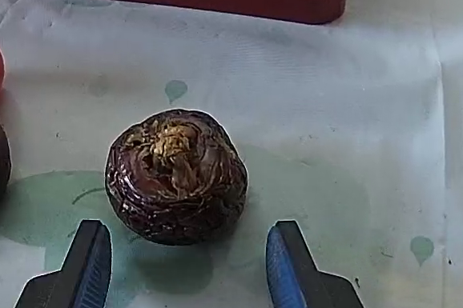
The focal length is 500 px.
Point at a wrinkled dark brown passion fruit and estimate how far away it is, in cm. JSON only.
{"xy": [174, 170], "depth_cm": 11.8}
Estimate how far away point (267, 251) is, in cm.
12.1
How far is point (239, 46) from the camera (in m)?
0.175
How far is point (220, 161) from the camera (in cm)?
12.2
